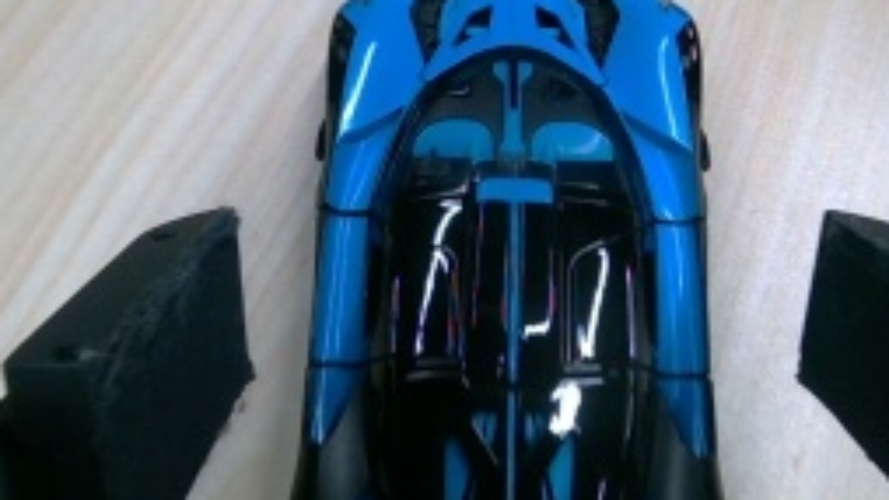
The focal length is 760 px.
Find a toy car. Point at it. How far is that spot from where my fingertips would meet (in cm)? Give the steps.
Where the fingertips would meet: at (523, 253), depth ≈ 11.4 cm
Toy car: at (505, 498), depth ≈ 10.3 cm
Forward = object depth − fingertip depth = 10.3 − 11.4 = -1.1 cm
Right of the fingertips ≈ -0.3 cm
Down from the fingertips ≈ 3.3 cm
Total distance = √(forward² + right² + down²) = √((-1.1)² + (-0.3)² + 3.3²) = 3.5 cm
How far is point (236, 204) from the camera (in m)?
0.153
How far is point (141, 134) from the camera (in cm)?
15.9
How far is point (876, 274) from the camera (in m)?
0.084
